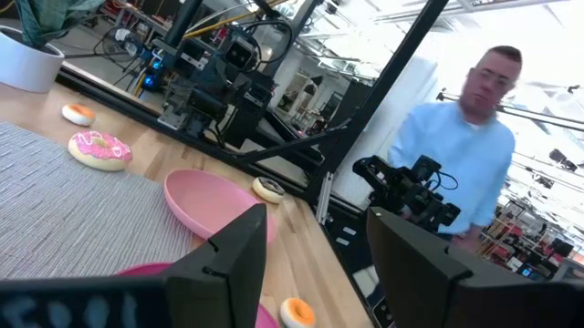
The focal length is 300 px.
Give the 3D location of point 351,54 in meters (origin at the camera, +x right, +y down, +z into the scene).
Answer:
(0.813, -1.608, 4.186)

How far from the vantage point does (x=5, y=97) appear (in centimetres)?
41.0

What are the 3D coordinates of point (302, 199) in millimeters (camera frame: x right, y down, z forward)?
(21, 84, 777)

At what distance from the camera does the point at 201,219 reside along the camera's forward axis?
16.17 inches

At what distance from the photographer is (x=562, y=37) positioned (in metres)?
3.069

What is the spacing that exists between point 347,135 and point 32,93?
650mm

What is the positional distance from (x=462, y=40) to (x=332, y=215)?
152.39 inches

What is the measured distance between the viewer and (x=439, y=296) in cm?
6.5

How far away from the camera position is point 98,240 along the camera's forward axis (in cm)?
28.7

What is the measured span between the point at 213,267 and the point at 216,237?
16 millimetres

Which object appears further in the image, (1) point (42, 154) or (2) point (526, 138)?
(2) point (526, 138)

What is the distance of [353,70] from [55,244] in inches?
167.02

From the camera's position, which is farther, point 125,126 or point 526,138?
point 526,138

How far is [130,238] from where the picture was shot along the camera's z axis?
313 mm

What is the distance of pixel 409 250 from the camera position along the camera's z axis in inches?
3.02

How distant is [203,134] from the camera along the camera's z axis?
683 millimetres

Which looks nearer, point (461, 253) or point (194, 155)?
point (461, 253)
